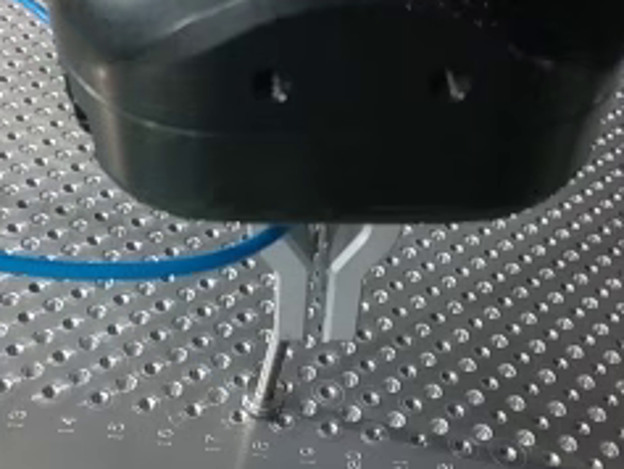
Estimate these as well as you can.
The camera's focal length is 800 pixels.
What depth would a depth sensor at the camera report for the post at 269,375? Answer: 0.333 metres.
which one is more distant the surface at 251,438 or the surface at 441,241 Answer: The surface at 441,241.
How far is the surface at 98,367 from me, looking through this camera? Answer: 0.342 metres.
